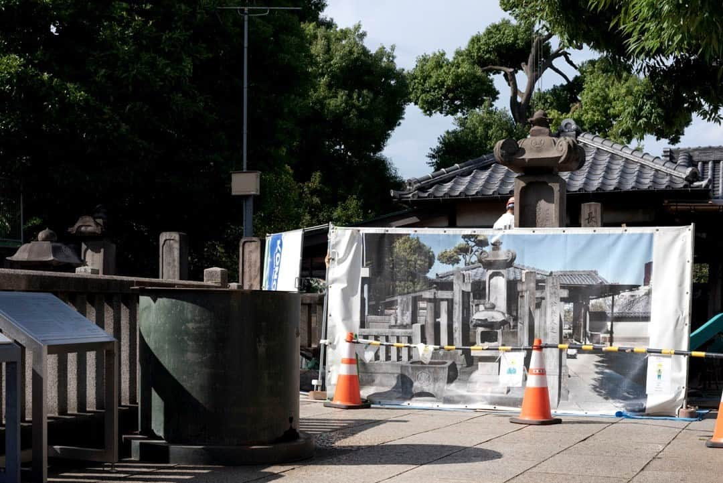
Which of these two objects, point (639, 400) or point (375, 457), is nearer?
point (375, 457)

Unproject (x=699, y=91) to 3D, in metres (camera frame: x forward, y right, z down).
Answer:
(12.38, 4.74, -2.10)

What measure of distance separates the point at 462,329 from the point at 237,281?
18784mm

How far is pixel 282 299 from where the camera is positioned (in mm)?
6840

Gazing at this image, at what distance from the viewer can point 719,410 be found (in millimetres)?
7809

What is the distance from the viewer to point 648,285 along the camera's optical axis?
390 inches

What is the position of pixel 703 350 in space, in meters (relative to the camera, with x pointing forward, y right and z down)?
(12.65, 4.90, 1.56)

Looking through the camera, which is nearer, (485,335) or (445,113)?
(485,335)

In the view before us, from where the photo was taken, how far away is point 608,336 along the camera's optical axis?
9992 millimetres

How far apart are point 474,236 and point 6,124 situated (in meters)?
14.8

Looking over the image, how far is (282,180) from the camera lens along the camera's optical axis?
32.7m

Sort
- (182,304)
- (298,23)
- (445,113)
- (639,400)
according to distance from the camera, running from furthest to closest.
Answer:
(445,113)
(298,23)
(639,400)
(182,304)

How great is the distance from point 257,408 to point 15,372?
192cm

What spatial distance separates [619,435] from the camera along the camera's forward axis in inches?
328

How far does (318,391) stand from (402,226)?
6.62m

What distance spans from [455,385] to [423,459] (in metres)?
3.57

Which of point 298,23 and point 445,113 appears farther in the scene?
point 445,113

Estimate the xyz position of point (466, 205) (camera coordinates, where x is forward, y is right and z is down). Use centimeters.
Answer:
(1673, 199, -67)

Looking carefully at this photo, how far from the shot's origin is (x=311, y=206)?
138ft

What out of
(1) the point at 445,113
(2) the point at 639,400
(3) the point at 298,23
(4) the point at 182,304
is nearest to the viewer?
(4) the point at 182,304

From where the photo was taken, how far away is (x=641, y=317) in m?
9.93

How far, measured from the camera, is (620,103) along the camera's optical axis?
32.4 metres

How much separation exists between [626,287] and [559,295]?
74cm
